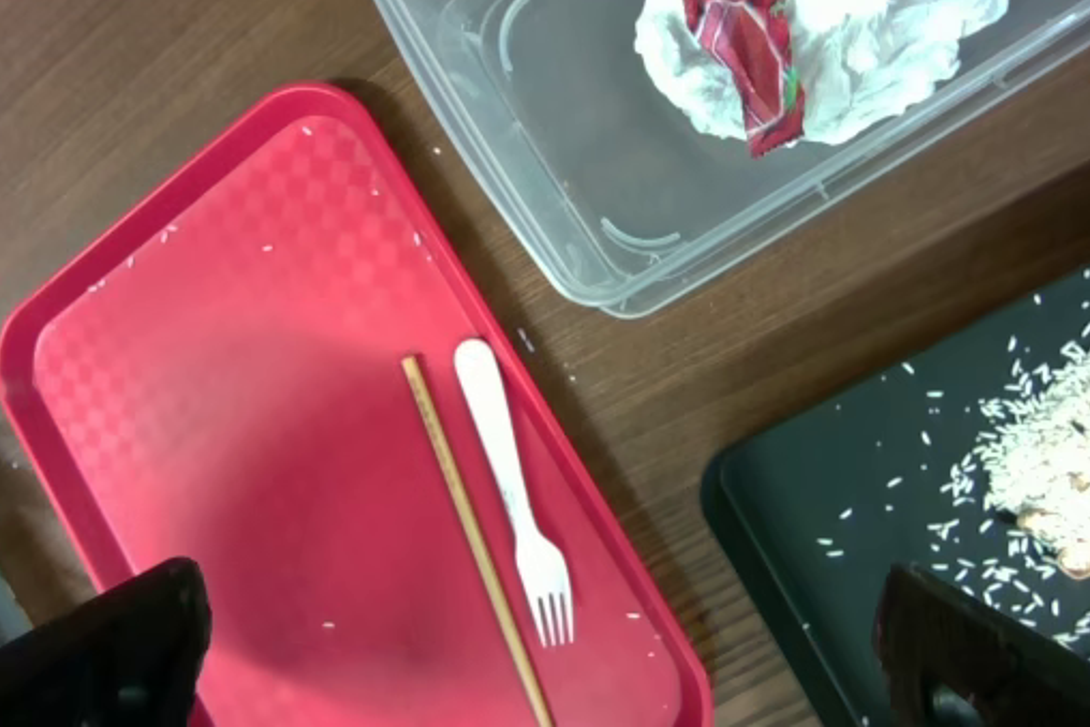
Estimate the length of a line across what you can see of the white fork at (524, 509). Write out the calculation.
True span ~ 16.5 cm
Endpoints: (471, 339), (565, 642)
Span in pixels = sqrt((565 - 471)**2 + (642 - 339)**2) = 317 px
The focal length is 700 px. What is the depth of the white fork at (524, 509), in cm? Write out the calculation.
Depth = focal length * true span / span in pixels = 700 * 16.5 / 317 = 36.4 cm
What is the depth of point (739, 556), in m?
0.337
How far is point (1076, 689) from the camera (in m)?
0.062
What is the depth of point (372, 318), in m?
0.381
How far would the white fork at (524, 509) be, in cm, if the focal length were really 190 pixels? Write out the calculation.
Depth = focal length * true span / span in pixels = 190 * 16.5 / 317 = 9.9 cm
